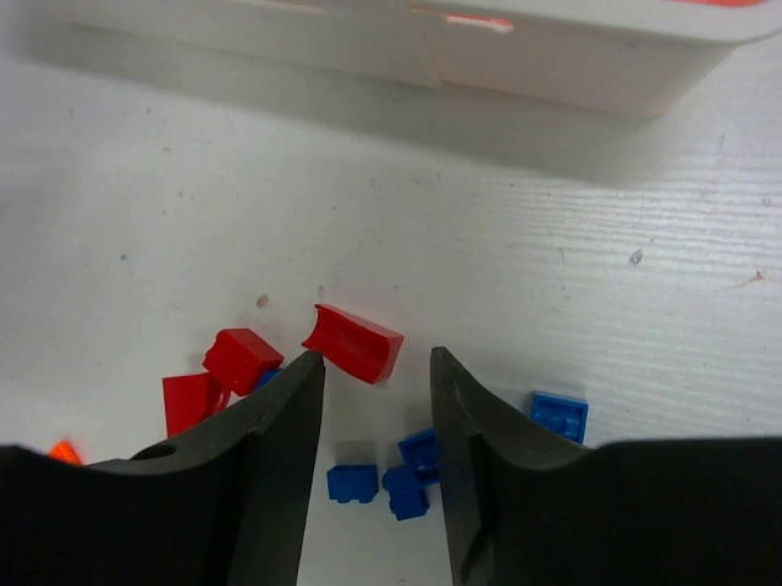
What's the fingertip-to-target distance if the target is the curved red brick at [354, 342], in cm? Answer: ~1.5 centimeters.
